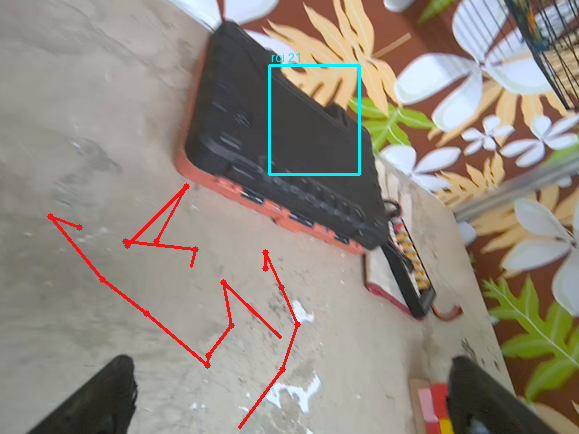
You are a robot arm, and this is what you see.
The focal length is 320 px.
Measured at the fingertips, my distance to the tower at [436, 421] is 349 millimetres.
